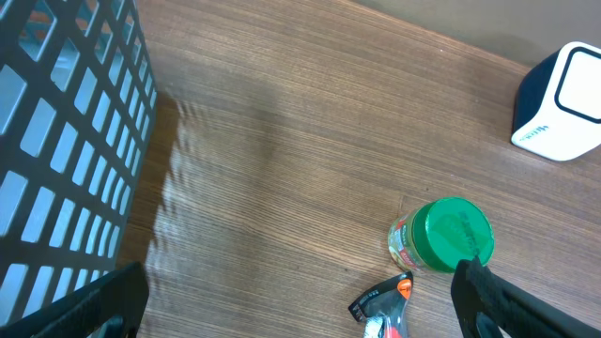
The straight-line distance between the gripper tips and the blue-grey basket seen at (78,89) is 164 millimetres.
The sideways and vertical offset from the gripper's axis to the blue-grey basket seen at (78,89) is 124 millimetres left and 38 millimetres up.
